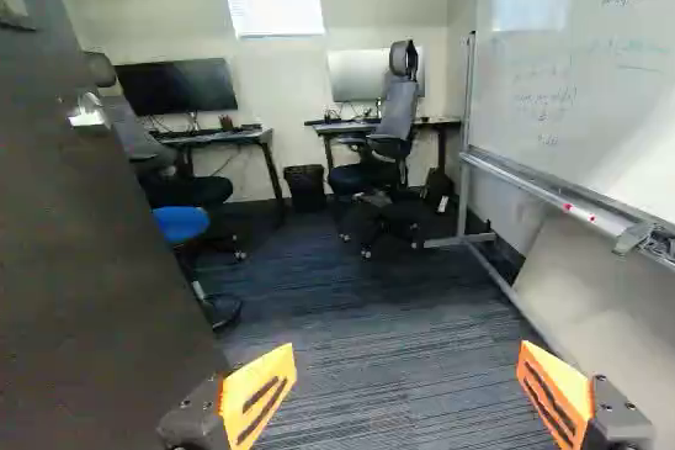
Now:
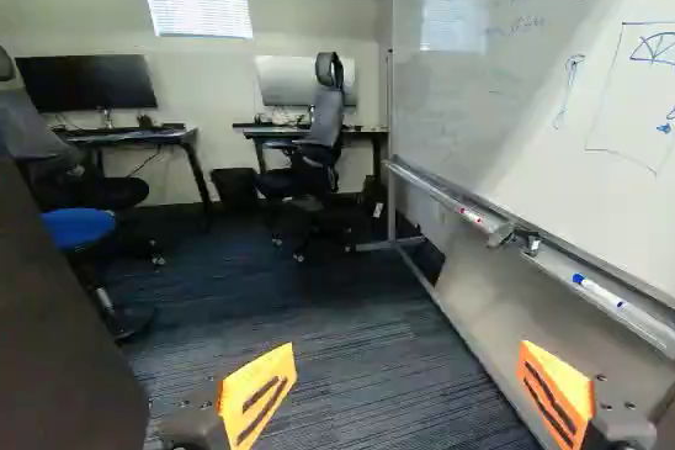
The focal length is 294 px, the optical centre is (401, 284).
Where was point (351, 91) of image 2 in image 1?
[421, 81]
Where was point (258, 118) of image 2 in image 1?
[327, 115]
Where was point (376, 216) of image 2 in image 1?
[441, 210]
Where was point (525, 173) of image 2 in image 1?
[667, 162]
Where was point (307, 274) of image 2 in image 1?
[376, 270]
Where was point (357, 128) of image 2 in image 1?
[424, 120]
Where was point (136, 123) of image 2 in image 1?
[219, 125]
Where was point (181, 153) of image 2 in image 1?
[259, 152]
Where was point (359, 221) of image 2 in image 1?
[425, 216]
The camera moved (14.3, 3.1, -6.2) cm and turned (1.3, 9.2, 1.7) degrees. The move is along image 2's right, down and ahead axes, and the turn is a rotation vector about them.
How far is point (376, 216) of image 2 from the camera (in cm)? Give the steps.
Match in image 1: (441, 210)
Lens distortion: small
With the camera's turn undone = (441, 210) rotated by (-1.3, -9.2, -1.7) degrees = (391, 217)
Disparity in x = 391 − 376 = 15 px
Pixels from centre = 391 − 401 = -10 px
Depth = (focal length × move right − pixels from centre × move ahead) / disparity = (294 × 14.3 − (-10) × (-6.2)) / 15 = (4204.2 − 62) / 15 = 4142.2 / 15 = 276.1 cm
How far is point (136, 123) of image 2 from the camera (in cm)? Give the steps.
Match in image 1: (219, 125)
Lens distortion: small
With the camera's turn undone = (219, 125) rotated by (-1.3, -9.2, -1.7) degrees = (143, 121)
Disparity in x = 143 − 136 = 7 px, too small to triangulate
Depth ≈ 242.4 cm
